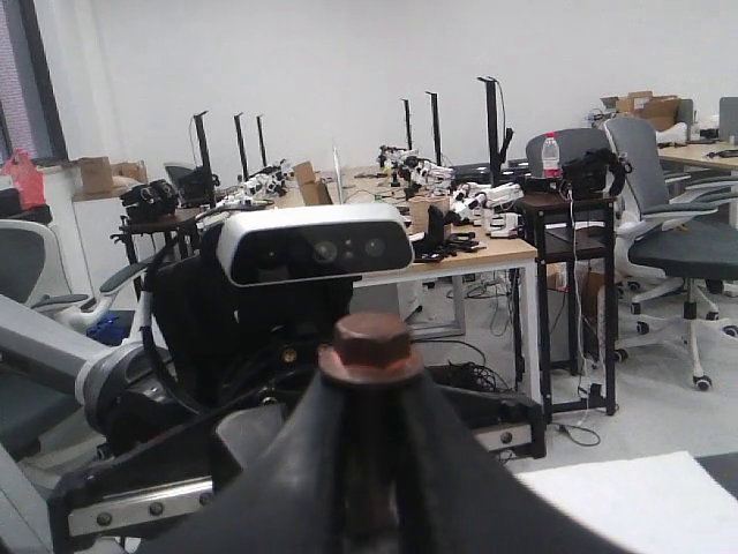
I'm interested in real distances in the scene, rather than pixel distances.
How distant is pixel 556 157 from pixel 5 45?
3.505 meters

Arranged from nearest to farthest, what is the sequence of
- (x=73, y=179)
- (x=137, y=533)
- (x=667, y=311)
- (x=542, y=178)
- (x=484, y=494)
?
(x=484, y=494), (x=137, y=533), (x=542, y=178), (x=667, y=311), (x=73, y=179)

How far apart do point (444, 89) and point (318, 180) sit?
100.96 inches

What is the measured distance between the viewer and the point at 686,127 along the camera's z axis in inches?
151.37

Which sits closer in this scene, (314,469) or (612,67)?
(314,469)

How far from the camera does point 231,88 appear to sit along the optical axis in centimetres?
444.1

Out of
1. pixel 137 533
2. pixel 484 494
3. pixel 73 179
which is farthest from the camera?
pixel 73 179

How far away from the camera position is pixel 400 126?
4.534m

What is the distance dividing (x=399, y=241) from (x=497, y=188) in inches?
72.57

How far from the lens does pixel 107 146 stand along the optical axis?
14.486 ft

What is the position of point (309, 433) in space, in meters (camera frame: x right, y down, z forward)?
(-0.009, 0.028, 0.088)

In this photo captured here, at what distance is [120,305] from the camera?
2.707 metres

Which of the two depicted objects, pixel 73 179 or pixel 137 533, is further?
pixel 73 179

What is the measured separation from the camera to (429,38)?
14.178 ft

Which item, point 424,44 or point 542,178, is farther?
point 424,44

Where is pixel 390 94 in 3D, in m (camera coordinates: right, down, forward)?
(0.161, -1.242, 4.457)

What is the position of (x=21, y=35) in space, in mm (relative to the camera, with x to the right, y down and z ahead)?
(-2308, -1432, 3757)

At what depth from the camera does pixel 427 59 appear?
172.10 inches

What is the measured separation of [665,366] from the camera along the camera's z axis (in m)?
2.469

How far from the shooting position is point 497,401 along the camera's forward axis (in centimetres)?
21.1

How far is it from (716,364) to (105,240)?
3634 millimetres

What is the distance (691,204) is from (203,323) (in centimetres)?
244.6

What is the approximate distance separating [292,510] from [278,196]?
3509mm
